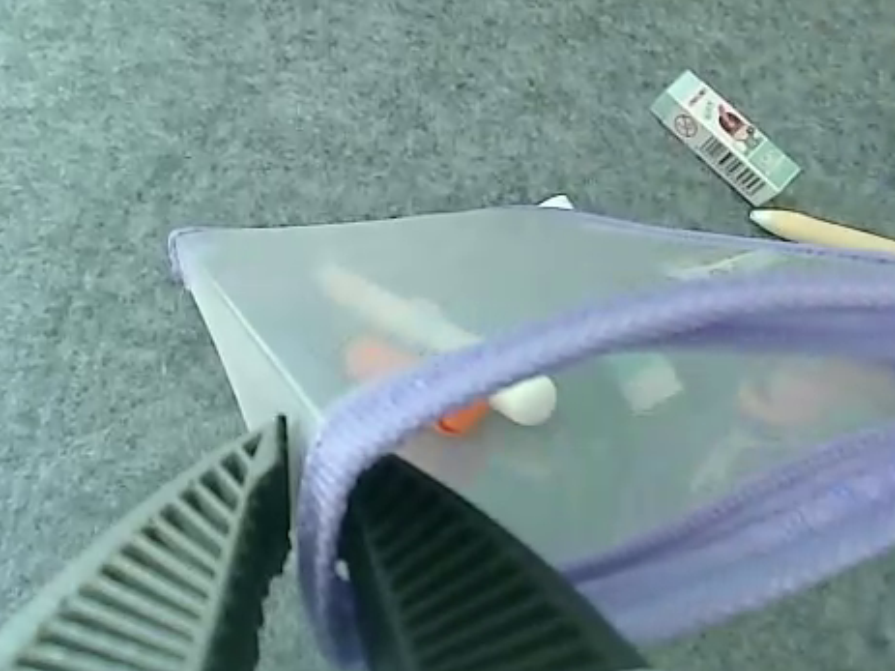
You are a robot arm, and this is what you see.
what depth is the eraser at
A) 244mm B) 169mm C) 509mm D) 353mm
D)
